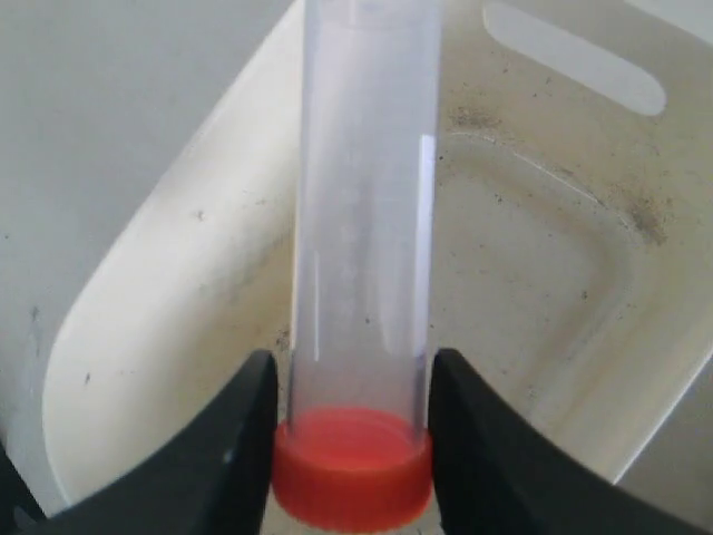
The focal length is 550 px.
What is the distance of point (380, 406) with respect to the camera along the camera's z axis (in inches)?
4.14

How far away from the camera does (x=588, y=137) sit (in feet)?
0.83

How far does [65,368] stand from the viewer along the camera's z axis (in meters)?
0.21

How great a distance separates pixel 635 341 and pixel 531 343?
48mm

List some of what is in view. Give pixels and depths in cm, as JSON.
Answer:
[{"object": "orange cap", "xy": [354, 469], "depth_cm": 9.8}]

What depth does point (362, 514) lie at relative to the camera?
9.7cm

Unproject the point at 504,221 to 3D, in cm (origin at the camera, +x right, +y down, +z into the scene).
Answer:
(8.3, -1.3, 30.4)

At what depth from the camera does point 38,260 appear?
1.356 ft

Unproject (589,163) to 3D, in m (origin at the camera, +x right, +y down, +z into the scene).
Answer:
(0.116, -0.040, 0.273)

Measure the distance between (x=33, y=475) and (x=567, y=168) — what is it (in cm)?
38.9

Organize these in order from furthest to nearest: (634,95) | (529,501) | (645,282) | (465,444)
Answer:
(645,282) → (634,95) → (465,444) → (529,501)

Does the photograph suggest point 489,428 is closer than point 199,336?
Yes

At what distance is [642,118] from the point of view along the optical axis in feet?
0.69

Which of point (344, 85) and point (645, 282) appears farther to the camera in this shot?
point (645, 282)

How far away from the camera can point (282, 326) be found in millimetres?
330

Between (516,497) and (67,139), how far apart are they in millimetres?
453

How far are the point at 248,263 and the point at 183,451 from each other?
198 millimetres

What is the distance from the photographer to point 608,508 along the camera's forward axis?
64 millimetres
